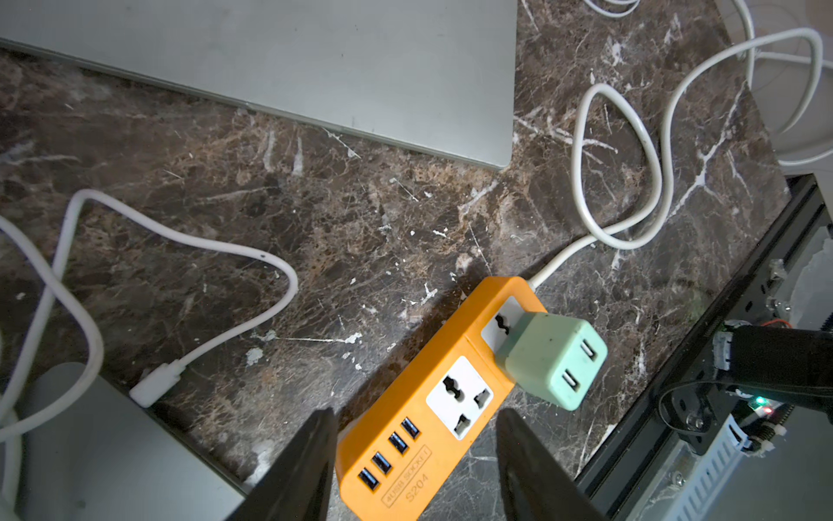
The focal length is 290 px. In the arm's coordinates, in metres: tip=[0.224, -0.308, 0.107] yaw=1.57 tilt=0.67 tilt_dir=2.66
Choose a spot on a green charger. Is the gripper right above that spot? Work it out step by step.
Green charger: pixel (551, 353)
Going straight down, the gripper lands at: (360, 363)
Gap right in the picture ≈ 0.087 m
Gap up in the picture ≈ 0.011 m
Picture right, in the arm's axes = (cos(yaw), sin(yaw)) = (cos(1.57), sin(1.57)) = (0.001, 1.000)
Picture up, in the arm's axes = (-sin(yaw), cos(yaw)) = (-1.000, 0.001)
Move = gap right * picture right + gap up * picture up = 0.087 * (0.001, 1.000) + 0.011 * (-1.000, 0.001) = (-0.011, 0.087) m
New position = tip + move = (0.224, -0.308) + (-0.011, 0.087) = (0.213, -0.221) m
Distance to move = sqrt((-0.011)^2 + 0.087^2) = 0.088 m
Lined up (within 0.02 m)? 0.088 >= 0.02, so no
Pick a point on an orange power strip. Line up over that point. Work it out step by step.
Orange power strip: pixel (409, 440)
Going straight down, the gripper lands at: (360, 363)
Gap right in the picture ≈ 0.022 m
Gap up in the picture ≈ -0.035 m
Picture right, in the arm's axes = (cos(yaw), sin(yaw)) = (cos(1.57), sin(1.57)) = (0.001, 1.000)
Picture up, in the arm's axes = (-sin(yaw), cos(yaw)) = (-1.000, 0.001)
Move = gap right * picture right + gap up * picture up = 0.022 * (0.001, 1.000) + (-0.035) * (-1.000, 0.001) = (0.035, 0.022) m
New position = tip + move = (0.224, -0.308) + (0.035, 0.022) = (0.259, -0.286) m
Distance to move = sqrt(0.035^2 + 0.022^2) = 0.041 m
Lined up before the move (within 0.02 m)? 0.041 >= 0.02, so no
